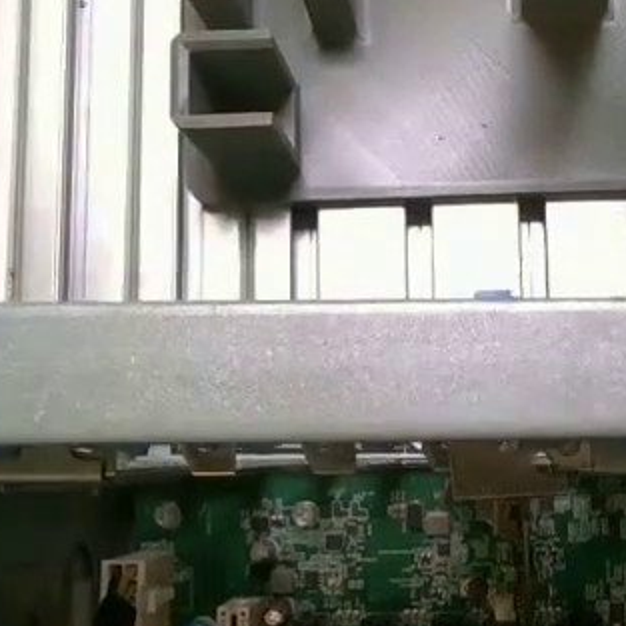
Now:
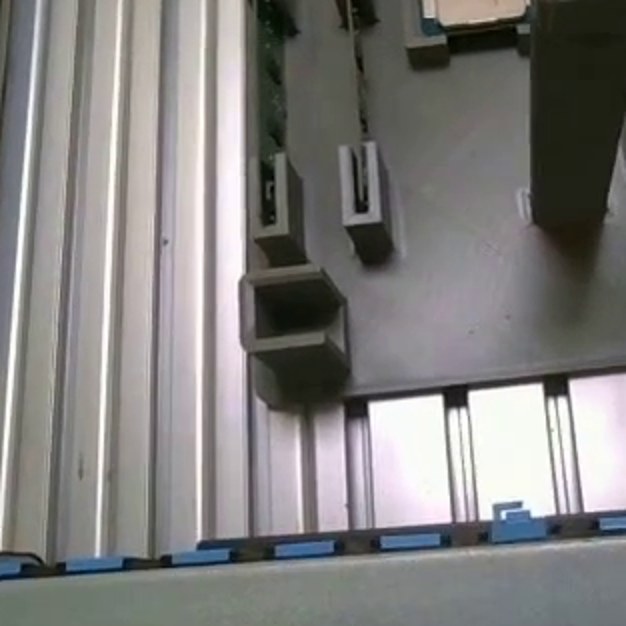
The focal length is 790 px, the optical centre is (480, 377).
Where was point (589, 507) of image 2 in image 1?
hidden
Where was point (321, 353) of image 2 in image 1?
[267, 140]
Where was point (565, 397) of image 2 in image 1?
[540, 223]
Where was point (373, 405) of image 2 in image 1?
[324, 214]
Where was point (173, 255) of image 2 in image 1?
[91, 21]
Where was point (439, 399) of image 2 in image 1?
[399, 212]
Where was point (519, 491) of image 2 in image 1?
hidden
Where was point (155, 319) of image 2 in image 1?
[68, 95]
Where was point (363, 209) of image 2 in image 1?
out of view
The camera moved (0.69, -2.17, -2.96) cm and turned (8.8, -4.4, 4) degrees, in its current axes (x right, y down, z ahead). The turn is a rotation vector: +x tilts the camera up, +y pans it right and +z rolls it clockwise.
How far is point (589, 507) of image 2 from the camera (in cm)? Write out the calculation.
Same point in image 1: hidden, so can't triangulate
Depth ≈ 29.4 cm
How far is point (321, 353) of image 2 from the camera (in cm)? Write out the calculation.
Same point in image 1: (267, 140)
Lens distortion: small
Corrected for the turn = (267, 140) rotated by (-8.8, 4.4, -4) degrees = (326, 283)
Parallax in y = 283 − 353 = -70 px
Pixels from centre = 283 − 377 = -94 px
Depth = (focal length × move down − pixels from centre × move ahead) / parallax = (790 × (-2.17) − (-94) × (-2.96)) / (-70) = (-1714.3 − 278.24) / (-70) = -1992.54 / (-70) = 28.5 cm
